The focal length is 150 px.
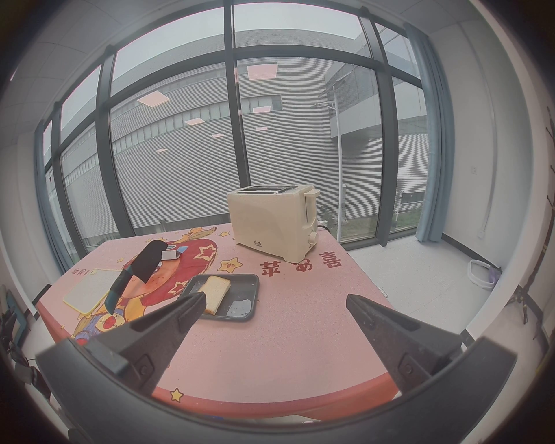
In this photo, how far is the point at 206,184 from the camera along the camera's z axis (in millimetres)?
1286

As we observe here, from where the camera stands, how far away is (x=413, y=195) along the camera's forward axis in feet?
4.89

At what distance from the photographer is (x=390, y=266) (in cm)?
123.9

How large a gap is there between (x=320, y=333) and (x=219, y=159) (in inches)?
54.09

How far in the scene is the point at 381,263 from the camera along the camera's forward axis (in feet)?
4.32

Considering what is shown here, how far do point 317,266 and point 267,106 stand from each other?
1.28m

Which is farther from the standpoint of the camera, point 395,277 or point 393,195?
point 393,195

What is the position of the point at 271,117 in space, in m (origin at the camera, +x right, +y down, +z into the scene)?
(-0.047, -0.859, 1.084)

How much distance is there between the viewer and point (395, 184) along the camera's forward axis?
1.28m

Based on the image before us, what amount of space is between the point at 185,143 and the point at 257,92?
76.4cm

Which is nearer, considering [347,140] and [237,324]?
[237,324]

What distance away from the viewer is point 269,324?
0.694 ft

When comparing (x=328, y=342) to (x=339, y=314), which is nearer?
(x=328, y=342)

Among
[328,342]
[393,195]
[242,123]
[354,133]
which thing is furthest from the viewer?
[393,195]

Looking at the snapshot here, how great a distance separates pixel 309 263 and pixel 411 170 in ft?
6.45

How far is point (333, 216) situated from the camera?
1486 mm

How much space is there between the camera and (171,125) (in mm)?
1039

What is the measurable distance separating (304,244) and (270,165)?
1.04 m

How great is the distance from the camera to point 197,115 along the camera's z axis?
104.2cm

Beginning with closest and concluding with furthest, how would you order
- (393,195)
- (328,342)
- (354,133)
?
(328,342) < (354,133) < (393,195)

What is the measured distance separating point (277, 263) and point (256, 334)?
178 millimetres

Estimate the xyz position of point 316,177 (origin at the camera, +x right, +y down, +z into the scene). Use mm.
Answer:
(362, -411, 1317)

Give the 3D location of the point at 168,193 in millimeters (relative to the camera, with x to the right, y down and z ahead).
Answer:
(-1066, -287, 1270)
